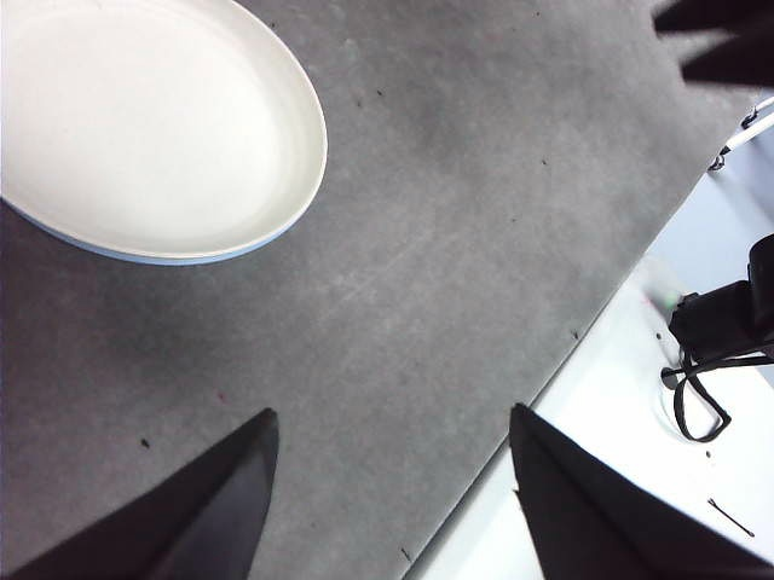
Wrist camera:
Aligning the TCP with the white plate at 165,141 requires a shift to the left.
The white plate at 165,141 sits 33 centimetres from the camera.
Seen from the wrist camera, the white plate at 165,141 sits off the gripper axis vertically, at 4 centimetres up.
